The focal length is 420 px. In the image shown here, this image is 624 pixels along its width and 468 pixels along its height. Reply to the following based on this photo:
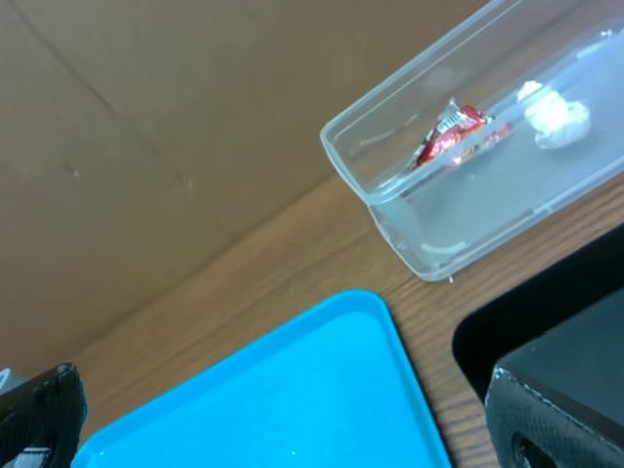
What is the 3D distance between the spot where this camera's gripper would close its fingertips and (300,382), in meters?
0.296

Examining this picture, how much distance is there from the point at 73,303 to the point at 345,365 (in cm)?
50.7

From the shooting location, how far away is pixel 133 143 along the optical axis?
1.749 feet

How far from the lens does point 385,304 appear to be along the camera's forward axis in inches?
14.24

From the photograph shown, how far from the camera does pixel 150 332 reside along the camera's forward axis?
60.8 centimetres

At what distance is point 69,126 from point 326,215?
0.343 m

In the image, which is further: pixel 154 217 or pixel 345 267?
pixel 154 217

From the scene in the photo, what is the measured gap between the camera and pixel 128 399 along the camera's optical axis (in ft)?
1.704

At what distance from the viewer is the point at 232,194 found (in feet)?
1.956

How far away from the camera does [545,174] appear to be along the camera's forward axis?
0.362m

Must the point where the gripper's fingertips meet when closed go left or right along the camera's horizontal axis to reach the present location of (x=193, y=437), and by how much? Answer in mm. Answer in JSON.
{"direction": "left", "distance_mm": 109}

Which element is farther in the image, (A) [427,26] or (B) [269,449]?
(A) [427,26]

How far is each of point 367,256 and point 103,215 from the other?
1.251 feet

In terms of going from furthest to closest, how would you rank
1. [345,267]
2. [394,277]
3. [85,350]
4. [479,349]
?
[85,350] → [345,267] → [394,277] → [479,349]

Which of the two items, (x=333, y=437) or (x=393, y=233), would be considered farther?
(x=393, y=233)

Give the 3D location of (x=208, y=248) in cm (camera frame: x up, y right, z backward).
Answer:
(-2.3, -16.0, -64.1)

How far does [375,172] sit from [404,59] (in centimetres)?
15.6

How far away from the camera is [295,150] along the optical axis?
57.7 cm

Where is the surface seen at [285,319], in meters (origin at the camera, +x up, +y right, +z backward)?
(-0.091, -0.029, -0.451)

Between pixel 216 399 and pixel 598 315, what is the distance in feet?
1.092

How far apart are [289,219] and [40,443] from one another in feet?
1.725

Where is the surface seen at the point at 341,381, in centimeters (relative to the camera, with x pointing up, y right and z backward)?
(-12.1, 2.3, -34.9)

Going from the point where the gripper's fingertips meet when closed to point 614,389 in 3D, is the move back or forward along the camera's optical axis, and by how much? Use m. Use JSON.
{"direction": "forward", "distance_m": 0.147}

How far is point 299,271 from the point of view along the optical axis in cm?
49.8

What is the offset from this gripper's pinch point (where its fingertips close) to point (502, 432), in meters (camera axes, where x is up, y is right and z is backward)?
(-0.007, 0.047, 0.003)

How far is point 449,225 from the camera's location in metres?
0.376

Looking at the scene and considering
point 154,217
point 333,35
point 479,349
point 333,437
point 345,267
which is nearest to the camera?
point 479,349
